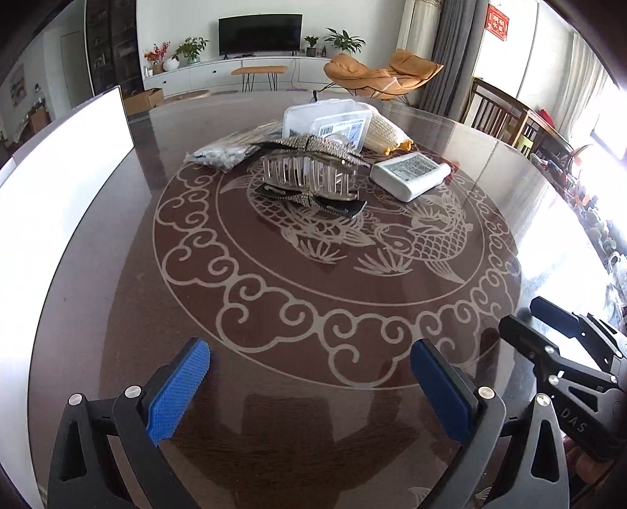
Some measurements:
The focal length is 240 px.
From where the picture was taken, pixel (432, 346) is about 9.5 centimetres away.
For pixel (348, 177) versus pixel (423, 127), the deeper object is pixel (423, 127).
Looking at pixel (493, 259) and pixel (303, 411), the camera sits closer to pixel (303, 411).
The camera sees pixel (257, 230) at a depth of 16.4 centimetres.
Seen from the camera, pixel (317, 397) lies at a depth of 10.7 centimetres.
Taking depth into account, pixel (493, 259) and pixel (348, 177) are 15.5 centimetres apart.
